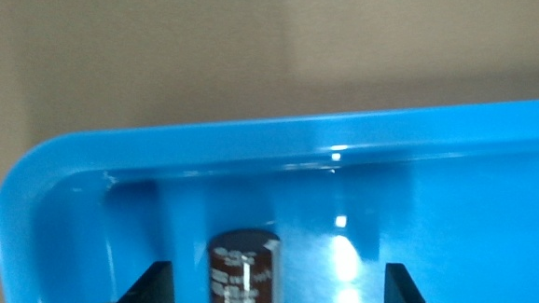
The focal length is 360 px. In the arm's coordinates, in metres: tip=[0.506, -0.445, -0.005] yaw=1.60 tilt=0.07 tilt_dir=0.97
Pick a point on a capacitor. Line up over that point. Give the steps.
Capacitor: pixel (245, 287)
Where the gripper would land: (278, 286)
Gap right in the picture ≈ -0.012 m
Gap up in the picture ≈ 0.014 m
Picture right, in the arm's axes = (cos(yaw), sin(yaw)) = (cos(1.60), sin(1.60)) = (-0.029, 1.000)
Picture up, in the arm's axes = (-sin(yaw), cos(yaw)) = (-1.000, -0.029)
Move = gap right × picture right + gap up × picture up = -0.012 × (-0.029, 1.000) + 0.014 × (-1.000, -0.029) = (-0.014, -0.012) m
New position = tip + move = (0.506, -0.445) + (-0.014, -0.012) = (0.492, -0.457) m
Length of the move = √((-0.014)² + (-0.012)²) = 0.018 m
Lined up already (within 0.02 m)? 0.018 < 0.02, so yes
